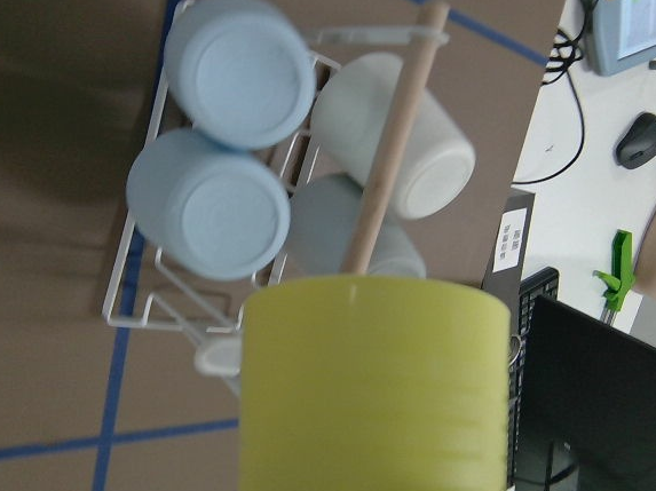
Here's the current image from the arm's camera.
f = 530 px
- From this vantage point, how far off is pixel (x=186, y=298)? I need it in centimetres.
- 41 centimetres
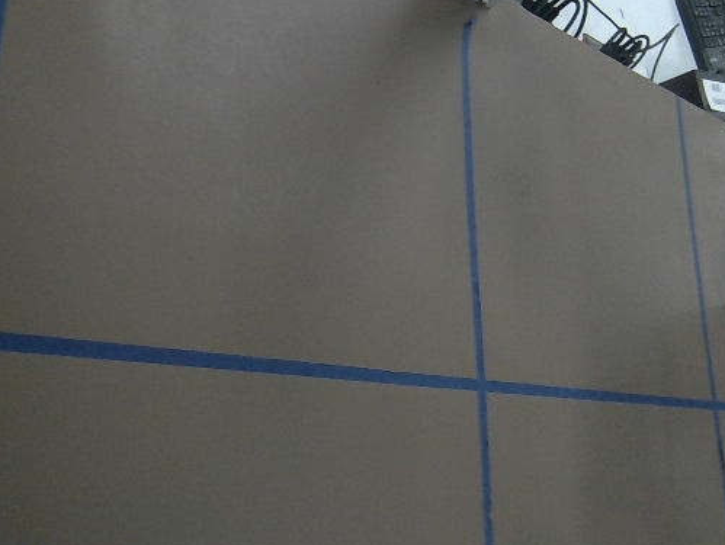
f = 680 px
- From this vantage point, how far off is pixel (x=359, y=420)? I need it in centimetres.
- 49 centimetres
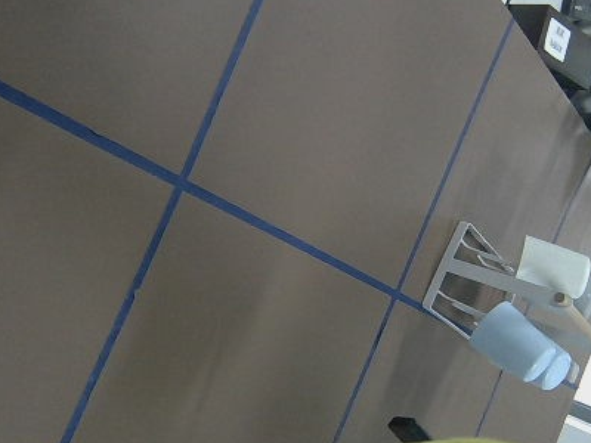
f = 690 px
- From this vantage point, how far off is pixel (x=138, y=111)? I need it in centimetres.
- 55 centimetres
